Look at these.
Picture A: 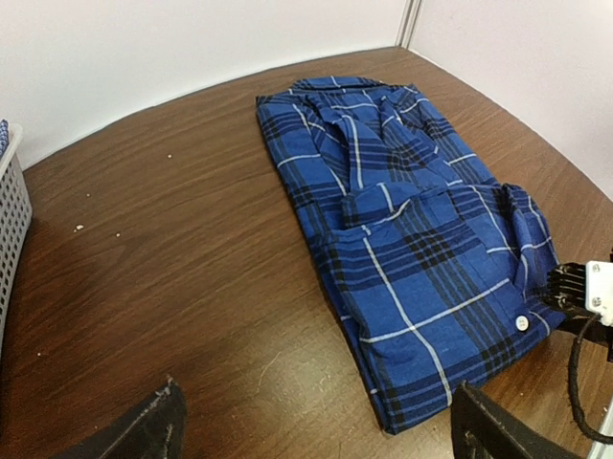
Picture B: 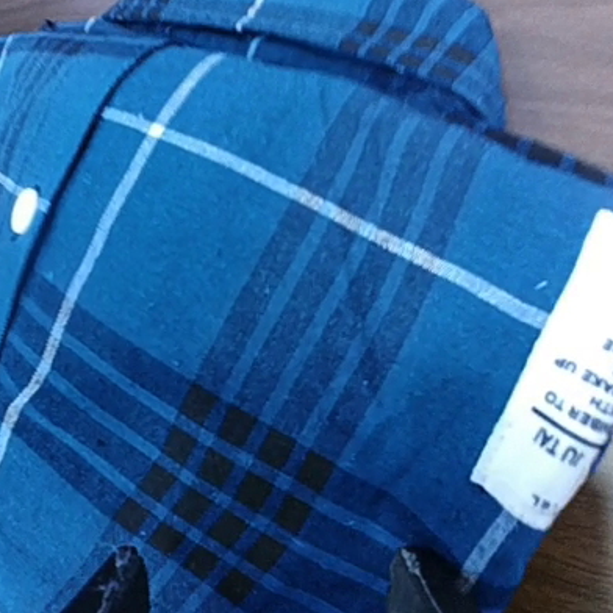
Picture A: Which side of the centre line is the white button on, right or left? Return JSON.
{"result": "right"}
